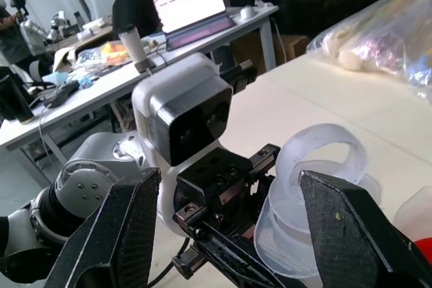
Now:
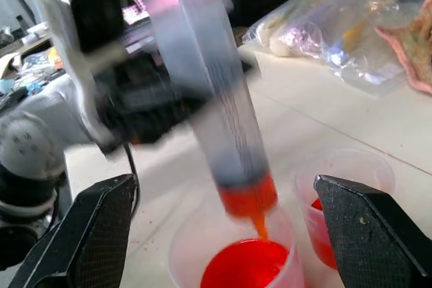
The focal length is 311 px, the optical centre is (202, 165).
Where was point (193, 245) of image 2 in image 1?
hidden
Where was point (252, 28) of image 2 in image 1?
[319, 37]
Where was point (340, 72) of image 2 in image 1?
[425, 92]
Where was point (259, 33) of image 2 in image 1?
[327, 43]
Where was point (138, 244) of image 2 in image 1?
hidden
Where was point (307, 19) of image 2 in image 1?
[389, 31]
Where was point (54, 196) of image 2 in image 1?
hidden
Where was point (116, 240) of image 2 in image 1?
on the gripper
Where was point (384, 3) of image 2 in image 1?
out of view
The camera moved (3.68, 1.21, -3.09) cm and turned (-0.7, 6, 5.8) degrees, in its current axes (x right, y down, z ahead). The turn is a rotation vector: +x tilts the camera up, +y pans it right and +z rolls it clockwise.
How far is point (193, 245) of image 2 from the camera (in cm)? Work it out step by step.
In image 1: hidden, so can't triangulate
Estimated depth ≈ 25.2 cm
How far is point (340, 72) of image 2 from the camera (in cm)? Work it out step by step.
In image 1: (425, 92)
Lens distortion: small
Corrected for the turn = (425, 92) rotated by (0.7, -6, -5.8) degrees = (372, 74)
Shift in x = 372 - 340 = 32 px
Pixels from centre = 372 - 202 = 170 px
Depth = (focal length × move right - pixels from centre × move ahead) / shift = (311 × 3.68 - 170 × (-3.09)) / 32 = (1144.48 - (-525.3)) / 32 = 1669.78 / 32 = 52.2 cm
